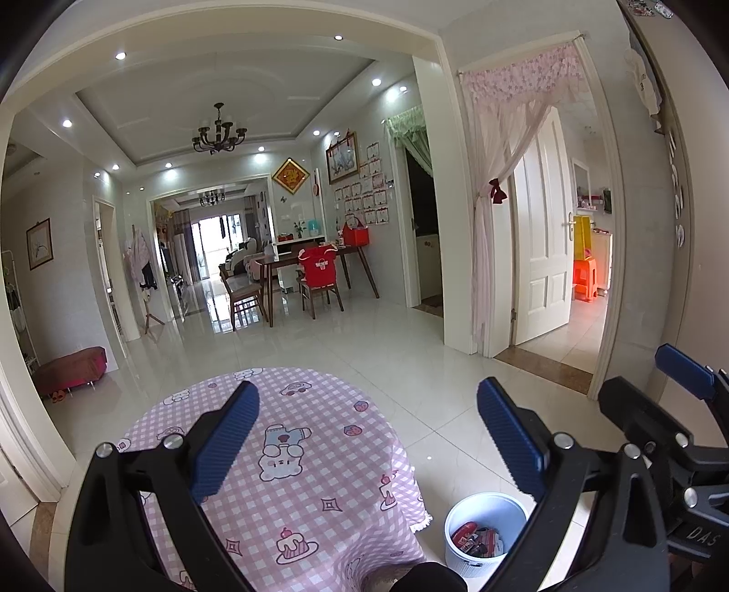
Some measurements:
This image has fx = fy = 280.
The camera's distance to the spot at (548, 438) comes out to 7 cm.
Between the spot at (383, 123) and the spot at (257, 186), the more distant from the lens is the spot at (257, 186).
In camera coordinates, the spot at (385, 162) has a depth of 280 cm.
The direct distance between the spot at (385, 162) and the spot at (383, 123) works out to 45 cm.
